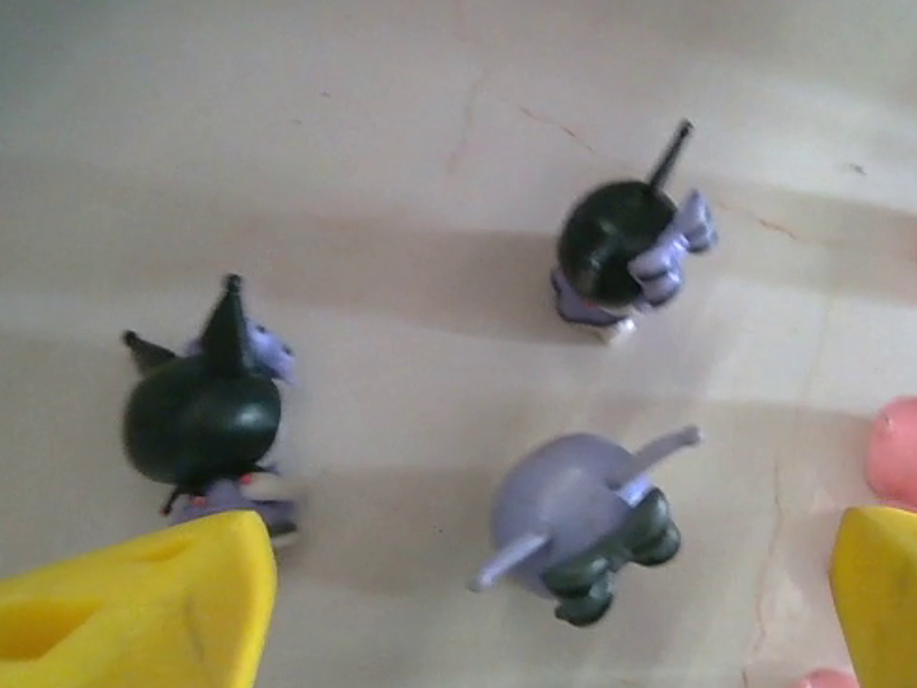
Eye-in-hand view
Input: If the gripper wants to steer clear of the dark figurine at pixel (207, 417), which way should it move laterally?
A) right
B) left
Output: A
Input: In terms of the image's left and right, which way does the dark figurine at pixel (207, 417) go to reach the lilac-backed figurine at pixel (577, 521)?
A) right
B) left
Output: A
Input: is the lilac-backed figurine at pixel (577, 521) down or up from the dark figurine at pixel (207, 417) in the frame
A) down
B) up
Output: A
